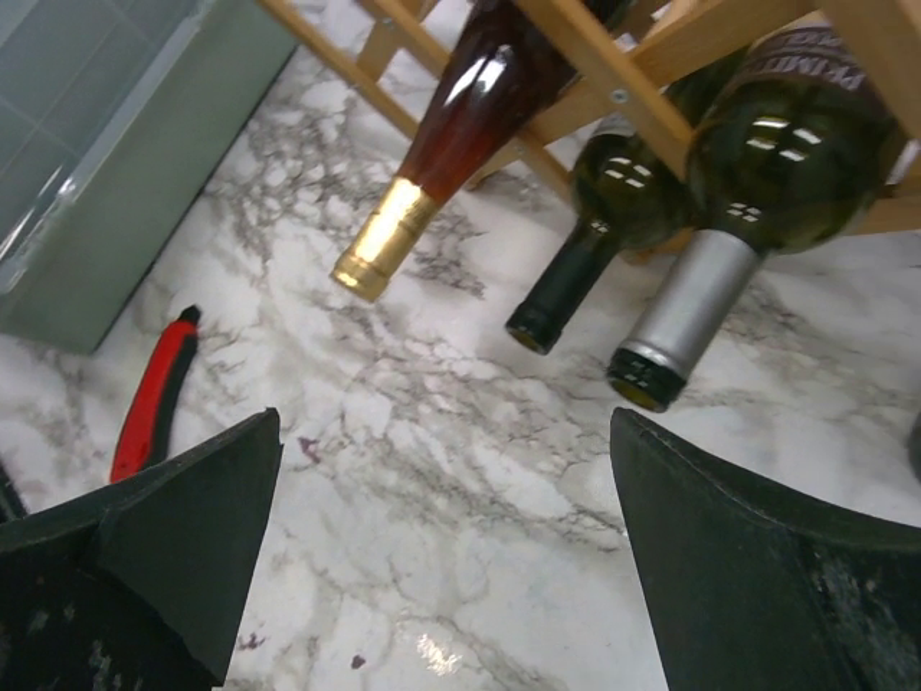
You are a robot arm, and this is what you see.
Starting your eye at the gold foil cap at x=384, y=241 in the image and moving it to the wine bottle at x=631, y=205, does your gaze move right or left? Right.
Does the wine bottle at x=631, y=205 come after or before the image centre in a right-to-left scan? Before.
